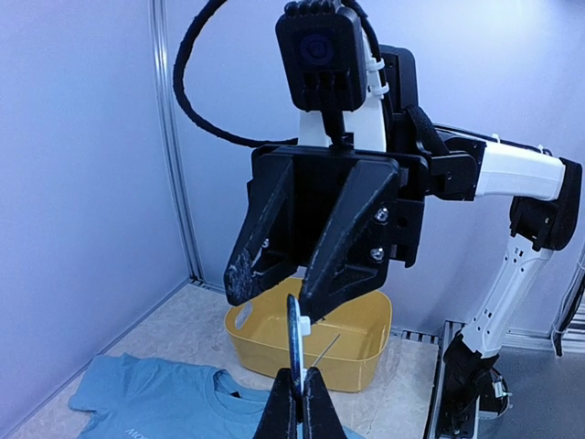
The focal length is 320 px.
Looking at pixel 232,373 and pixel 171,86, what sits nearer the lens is pixel 232,373.
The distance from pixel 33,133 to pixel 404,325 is 937 mm.
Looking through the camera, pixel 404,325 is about 755 mm away.
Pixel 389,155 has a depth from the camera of 161 mm.
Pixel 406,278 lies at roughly 703 mm from the camera.
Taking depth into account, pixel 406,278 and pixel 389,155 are 604 mm apart.
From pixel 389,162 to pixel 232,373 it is 602 mm.
